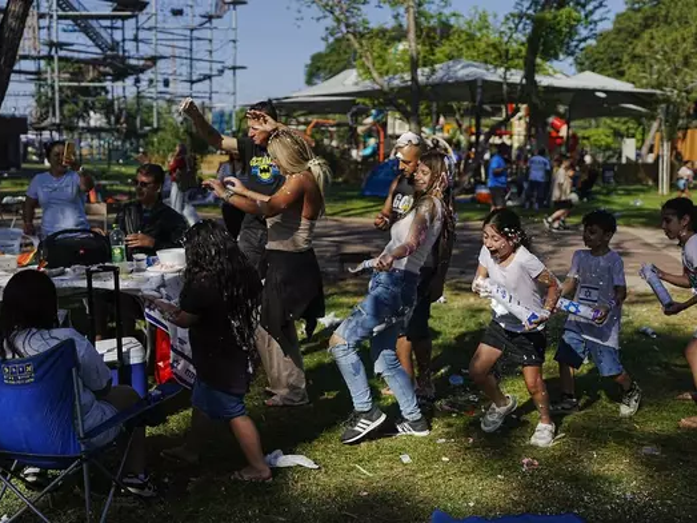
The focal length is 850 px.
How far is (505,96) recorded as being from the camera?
1901 cm

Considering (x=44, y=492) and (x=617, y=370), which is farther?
(x=617, y=370)

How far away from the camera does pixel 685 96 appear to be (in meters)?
31.9

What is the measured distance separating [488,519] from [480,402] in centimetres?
217

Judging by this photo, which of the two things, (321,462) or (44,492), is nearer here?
(44,492)

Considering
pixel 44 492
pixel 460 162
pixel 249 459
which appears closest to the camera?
pixel 44 492

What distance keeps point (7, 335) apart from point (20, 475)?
2.59ft

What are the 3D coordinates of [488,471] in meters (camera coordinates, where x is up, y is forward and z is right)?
(-1.09, 4.42, 0.73)

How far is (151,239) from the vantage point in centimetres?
595

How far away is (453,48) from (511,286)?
1729 centimetres

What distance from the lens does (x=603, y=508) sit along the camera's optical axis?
3.98 metres

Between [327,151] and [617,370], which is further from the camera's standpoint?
[327,151]

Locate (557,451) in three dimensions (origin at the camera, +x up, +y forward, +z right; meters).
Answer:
(-1.06, 4.73, 1.17)

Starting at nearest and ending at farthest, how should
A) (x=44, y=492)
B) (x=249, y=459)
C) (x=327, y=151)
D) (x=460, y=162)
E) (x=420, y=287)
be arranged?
(x=44, y=492) < (x=249, y=459) < (x=420, y=287) < (x=460, y=162) < (x=327, y=151)

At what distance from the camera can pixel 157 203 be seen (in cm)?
614

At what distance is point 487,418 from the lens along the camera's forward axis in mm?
5015

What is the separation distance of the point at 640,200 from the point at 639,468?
2009 cm

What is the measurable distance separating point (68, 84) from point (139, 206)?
2300 cm

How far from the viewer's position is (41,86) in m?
32.5

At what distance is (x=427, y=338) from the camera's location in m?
5.53

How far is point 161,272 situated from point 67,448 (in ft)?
6.92

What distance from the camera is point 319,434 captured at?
4.96 m

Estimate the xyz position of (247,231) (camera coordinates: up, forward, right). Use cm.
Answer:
(20, 579, -69)
